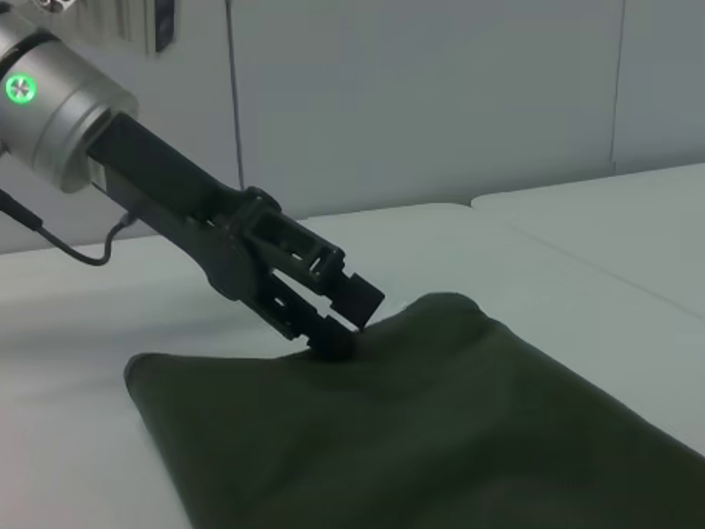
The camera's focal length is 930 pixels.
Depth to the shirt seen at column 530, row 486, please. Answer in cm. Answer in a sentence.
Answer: It's about 39.1 centimetres away.
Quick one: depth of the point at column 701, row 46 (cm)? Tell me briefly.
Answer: 94.9 centimetres, roughly.
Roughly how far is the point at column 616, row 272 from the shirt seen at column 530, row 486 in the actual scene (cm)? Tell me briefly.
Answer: Straight line: 31.5 centimetres.
